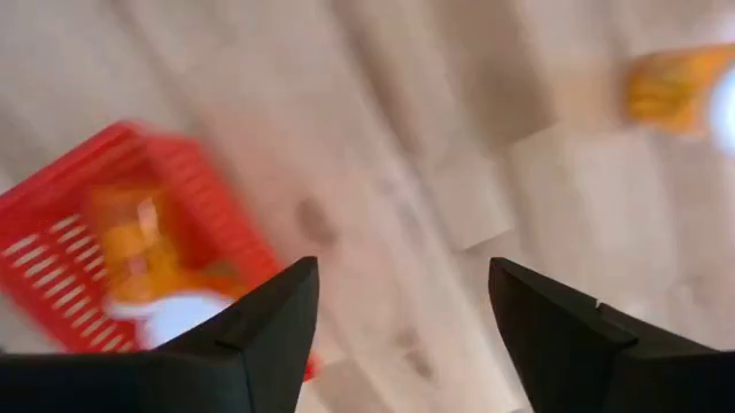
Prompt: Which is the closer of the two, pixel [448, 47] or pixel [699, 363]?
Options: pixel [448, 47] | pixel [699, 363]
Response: pixel [699, 363]

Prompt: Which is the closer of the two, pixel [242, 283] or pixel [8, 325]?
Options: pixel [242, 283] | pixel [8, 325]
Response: pixel [242, 283]

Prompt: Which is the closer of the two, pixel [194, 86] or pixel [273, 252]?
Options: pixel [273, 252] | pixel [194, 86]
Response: pixel [194, 86]

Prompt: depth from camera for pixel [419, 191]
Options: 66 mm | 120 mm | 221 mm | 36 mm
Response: 221 mm

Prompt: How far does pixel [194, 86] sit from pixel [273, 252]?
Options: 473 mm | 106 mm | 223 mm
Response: 106 mm

